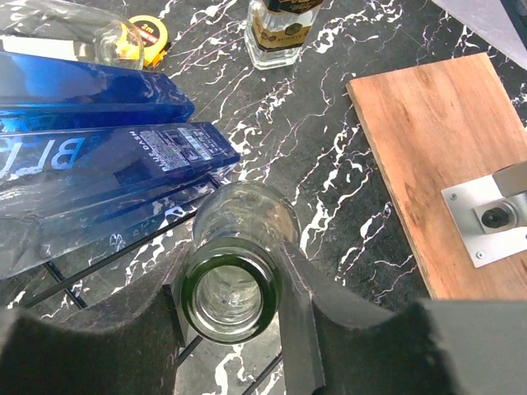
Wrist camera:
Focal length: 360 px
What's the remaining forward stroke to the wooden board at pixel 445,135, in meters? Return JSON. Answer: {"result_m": 0.277}
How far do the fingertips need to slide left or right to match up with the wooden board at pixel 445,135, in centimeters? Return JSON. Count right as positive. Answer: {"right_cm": 27.4}
